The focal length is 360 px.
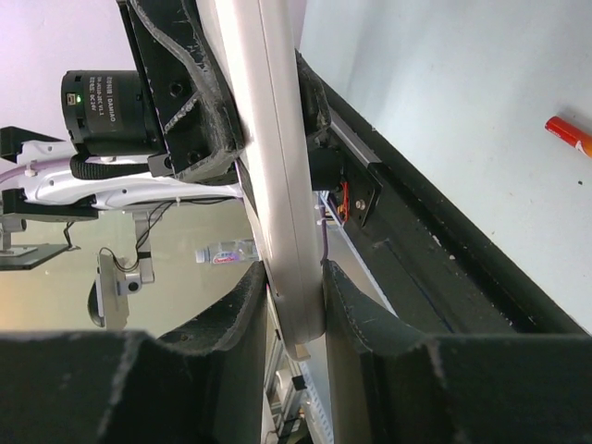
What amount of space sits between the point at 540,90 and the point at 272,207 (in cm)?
26.0

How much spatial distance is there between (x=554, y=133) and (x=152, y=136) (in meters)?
0.273

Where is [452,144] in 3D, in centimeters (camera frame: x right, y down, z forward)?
(14.7, -7.6, 34.6)

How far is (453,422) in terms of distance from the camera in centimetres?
3.2

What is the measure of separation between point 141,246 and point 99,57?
16.84 inches

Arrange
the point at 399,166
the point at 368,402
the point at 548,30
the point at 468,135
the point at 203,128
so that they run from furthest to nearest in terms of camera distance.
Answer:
the point at 399,166 > the point at 468,135 > the point at 548,30 > the point at 203,128 > the point at 368,402

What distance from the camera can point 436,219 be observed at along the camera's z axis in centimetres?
38.2

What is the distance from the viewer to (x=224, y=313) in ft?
0.290

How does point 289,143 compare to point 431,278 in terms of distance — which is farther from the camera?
point 431,278

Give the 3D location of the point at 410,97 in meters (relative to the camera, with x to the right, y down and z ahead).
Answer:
(0.122, -0.140, 0.399)

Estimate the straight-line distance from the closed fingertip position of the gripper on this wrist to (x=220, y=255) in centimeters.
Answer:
73.4

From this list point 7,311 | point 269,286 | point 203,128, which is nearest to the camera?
point 269,286

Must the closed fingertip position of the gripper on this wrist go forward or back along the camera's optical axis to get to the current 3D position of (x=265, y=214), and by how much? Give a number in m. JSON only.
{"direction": "back", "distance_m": 0.043}

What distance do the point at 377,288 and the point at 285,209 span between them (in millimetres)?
398

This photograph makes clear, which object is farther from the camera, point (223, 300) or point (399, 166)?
point (399, 166)

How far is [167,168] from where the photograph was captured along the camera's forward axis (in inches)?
6.66

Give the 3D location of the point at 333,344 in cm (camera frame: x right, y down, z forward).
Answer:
(1.0, 3.4, 10.3)

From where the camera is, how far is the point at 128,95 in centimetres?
22.4

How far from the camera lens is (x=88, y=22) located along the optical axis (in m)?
0.579

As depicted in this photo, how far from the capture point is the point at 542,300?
0.906 ft

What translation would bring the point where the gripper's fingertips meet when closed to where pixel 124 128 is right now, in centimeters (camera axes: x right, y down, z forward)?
(-10.9, -7.7, 7.6)

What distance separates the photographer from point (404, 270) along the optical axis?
420 mm

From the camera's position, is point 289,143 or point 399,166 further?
point 399,166

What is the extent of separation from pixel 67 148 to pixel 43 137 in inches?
1.61

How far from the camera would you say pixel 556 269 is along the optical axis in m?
0.261

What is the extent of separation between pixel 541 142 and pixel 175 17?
0.262m

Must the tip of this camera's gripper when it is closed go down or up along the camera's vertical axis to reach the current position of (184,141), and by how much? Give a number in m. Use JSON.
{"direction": "up", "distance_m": 0.053}
